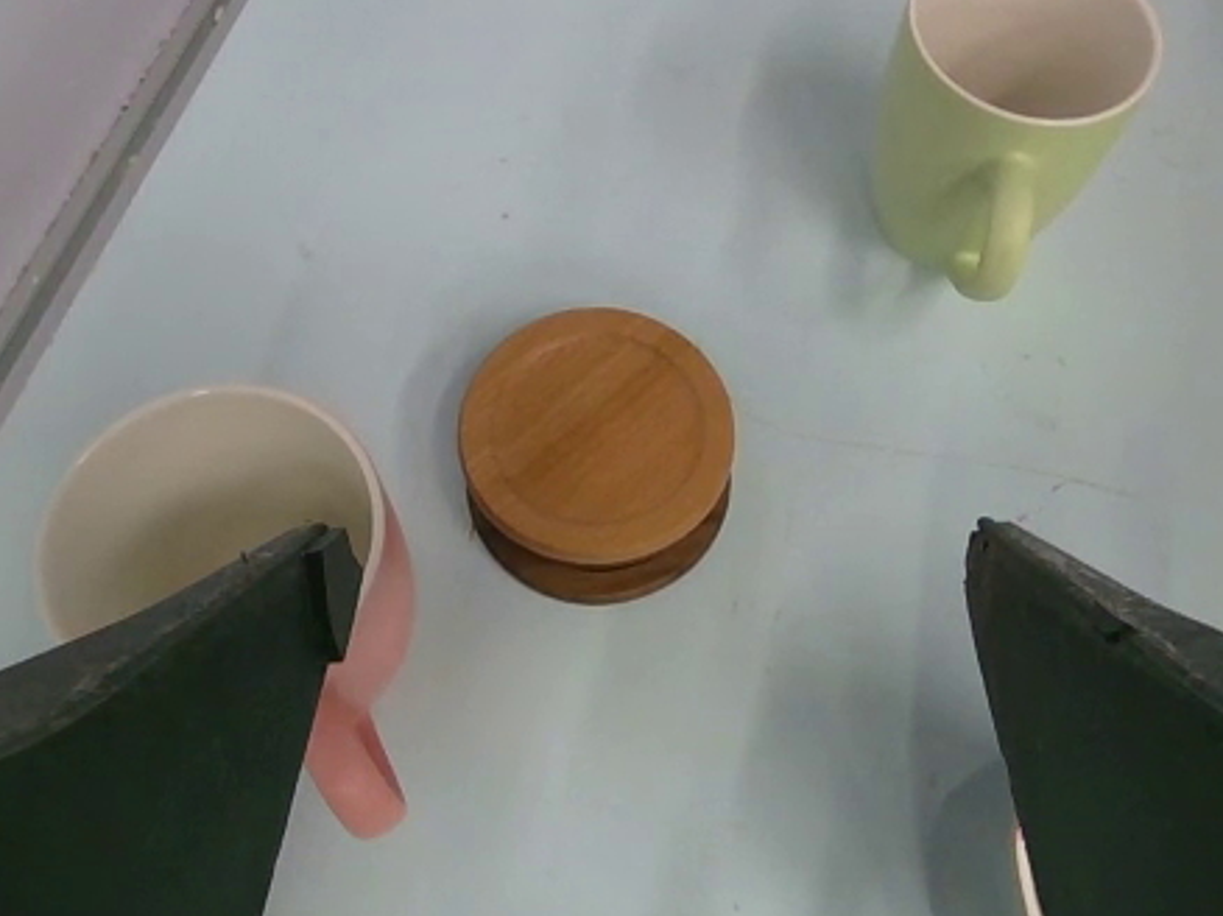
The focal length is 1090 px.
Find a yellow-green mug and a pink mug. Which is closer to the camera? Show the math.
Yellow-green mug: pixel (1028, 43), depth ≈ 38.1 cm
Pink mug: pixel (210, 473), depth ≈ 29.5 cm
Compare the depths: 29.5 < 38.1
Closer to the camera: pink mug
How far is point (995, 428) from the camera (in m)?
0.395
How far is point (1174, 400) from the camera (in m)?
0.403
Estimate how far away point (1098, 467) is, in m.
0.390
